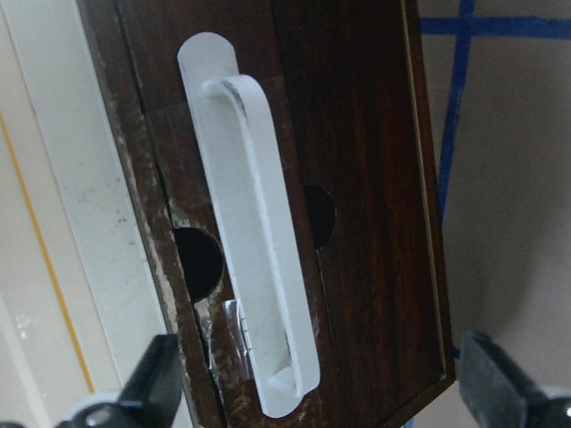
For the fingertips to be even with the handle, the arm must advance 84 millimetres.
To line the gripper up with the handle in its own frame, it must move 5 millimetres up.
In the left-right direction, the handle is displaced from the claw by 30 millimetres left.
